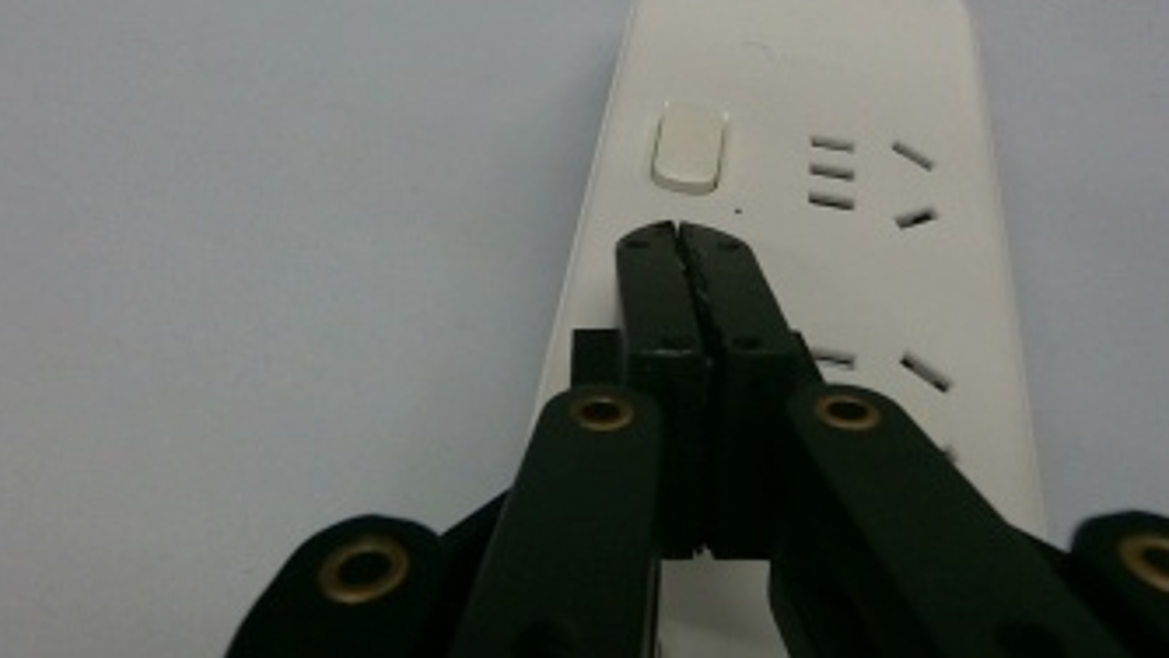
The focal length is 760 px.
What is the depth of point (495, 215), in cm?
15.6
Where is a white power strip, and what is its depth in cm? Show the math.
Position in the image: (796, 134)
Edge pixels: (597, 164), (1005, 263)
Span in the image = √((1005 − 597)² + (263 − 164)²) = 420 px
True span ≈ 6.8 cm
Distance from the camera = focal length × true span ÷ span in the image = 760 × 6.8 ÷ 420 = 12.3 cm
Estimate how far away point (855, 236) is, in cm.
12.3
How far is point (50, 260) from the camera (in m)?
0.145
